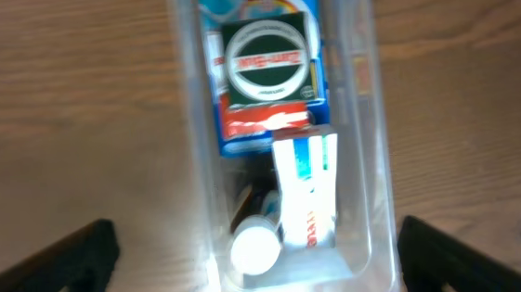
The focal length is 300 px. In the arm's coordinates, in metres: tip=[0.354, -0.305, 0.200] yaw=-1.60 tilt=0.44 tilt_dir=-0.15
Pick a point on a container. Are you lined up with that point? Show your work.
Container: pixel (354, 266)
Going straight down, the gripper lands at: (238, 157)
Gap right in the image ≈ 0.101 m
Gap up in the image ≈ -0.089 m
Image right, in the arm's axes = (cos(yaw), sin(yaw)) = (cos(-1.60), sin(-1.60)) = (-0.029, -1.000)
Image up, in the arm's axes = (-sin(yaw), cos(yaw)) = (1.000, -0.029)
Move = gap right × image right + gap up × image up = 0.101 × (-0.029, -1.000) + (-0.089) × (1.000, -0.029) = (-0.092, -0.098) m
Goal = tip + move = (0.354, -0.305) + (-0.092, -0.098) = (0.262, -0.403) m
Length of the move = √((-0.092)² + (-0.098)²) = 0.134 m
Lined up (within 0.02 m)? 0.134 ≥ 0.02, so no
